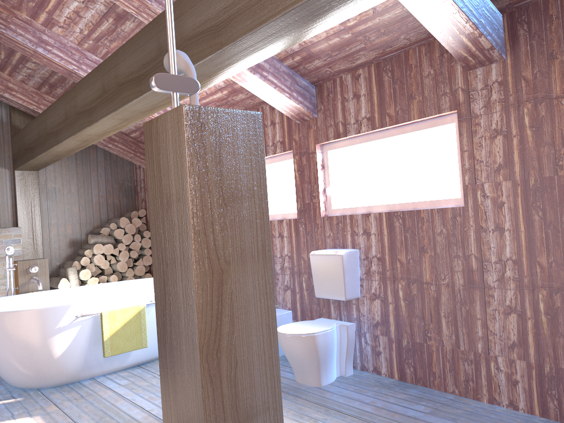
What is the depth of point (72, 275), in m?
5.788
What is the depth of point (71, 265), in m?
5.990
